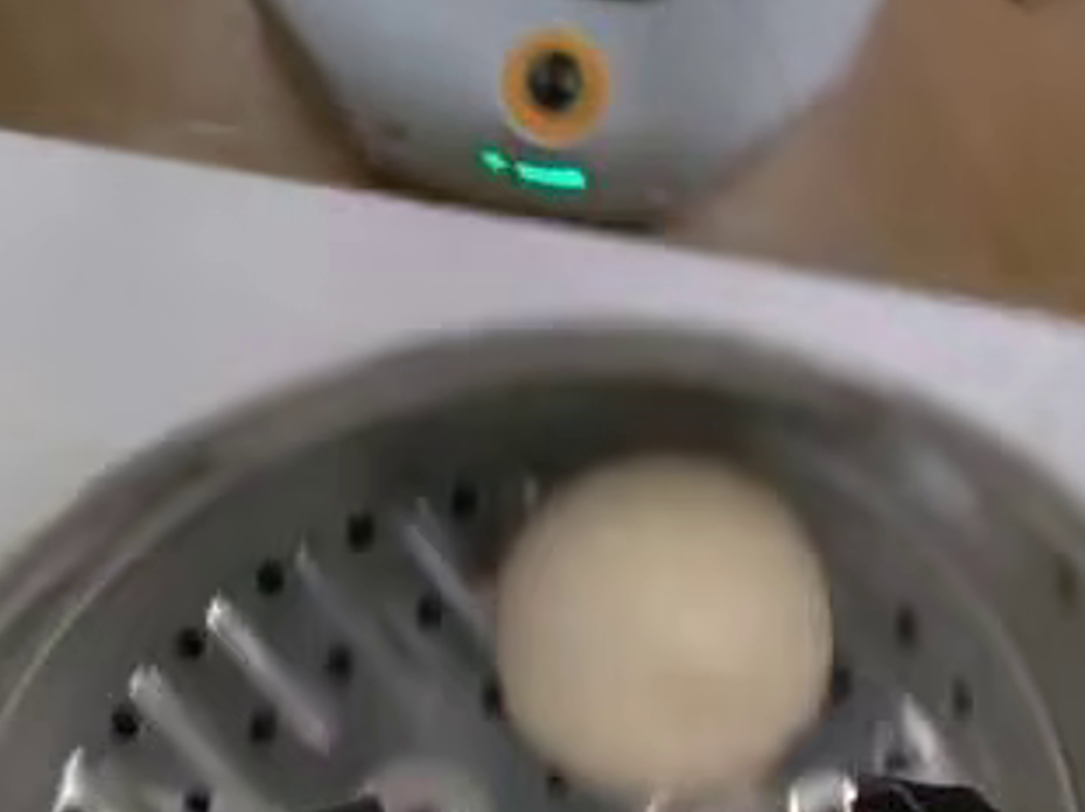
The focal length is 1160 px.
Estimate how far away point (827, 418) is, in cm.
22.5
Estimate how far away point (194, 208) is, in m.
0.387
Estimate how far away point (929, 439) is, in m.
0.216
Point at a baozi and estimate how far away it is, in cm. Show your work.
Position in the image: (659, 621)
Edges: (663, 456), (663, 803)
Apparent span = 803 - 456 = 347 px
Actual span ~ 7.5 cm
Depth = focal length * actual span / apparent span = 1160 * 7.5 / 347 = 25.1 cm
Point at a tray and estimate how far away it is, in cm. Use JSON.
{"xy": [204, 757], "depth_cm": 26.3}
